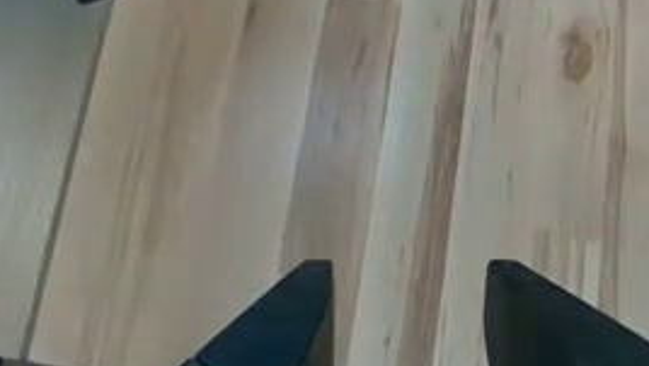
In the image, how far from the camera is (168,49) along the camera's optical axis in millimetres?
432

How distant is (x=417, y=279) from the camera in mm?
420

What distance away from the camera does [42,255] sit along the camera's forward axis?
0.838 ft

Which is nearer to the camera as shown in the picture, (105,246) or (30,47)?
(30,47)

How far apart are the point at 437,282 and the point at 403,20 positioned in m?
0.15

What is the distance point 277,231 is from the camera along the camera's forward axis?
416 millimetres

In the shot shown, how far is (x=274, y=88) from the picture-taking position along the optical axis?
17.12 inches

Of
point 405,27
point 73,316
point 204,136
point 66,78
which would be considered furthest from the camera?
point 405,27

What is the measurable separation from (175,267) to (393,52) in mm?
171

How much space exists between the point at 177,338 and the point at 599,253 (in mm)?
233

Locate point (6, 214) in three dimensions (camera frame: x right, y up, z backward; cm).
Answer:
(-10.3, -1.0, -25.7)

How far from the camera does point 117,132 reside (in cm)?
41.8

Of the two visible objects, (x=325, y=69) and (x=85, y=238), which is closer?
(x=85, y=238)

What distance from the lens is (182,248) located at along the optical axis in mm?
408

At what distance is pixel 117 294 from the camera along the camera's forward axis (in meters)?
0.40

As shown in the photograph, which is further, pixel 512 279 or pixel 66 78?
pixel 66 78

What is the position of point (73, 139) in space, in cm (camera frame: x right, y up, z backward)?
(-8.5, 1.5, -26.8)

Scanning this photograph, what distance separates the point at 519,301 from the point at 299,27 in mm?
371

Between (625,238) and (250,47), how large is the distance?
23.8 cm

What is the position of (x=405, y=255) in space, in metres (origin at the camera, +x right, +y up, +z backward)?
(0.044, -0.039, -0.422)

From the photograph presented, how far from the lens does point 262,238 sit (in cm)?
41.4

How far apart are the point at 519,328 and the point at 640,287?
381 mm

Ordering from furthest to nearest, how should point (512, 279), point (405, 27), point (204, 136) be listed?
point (405, 27), point (204, 136), point (512, 279)
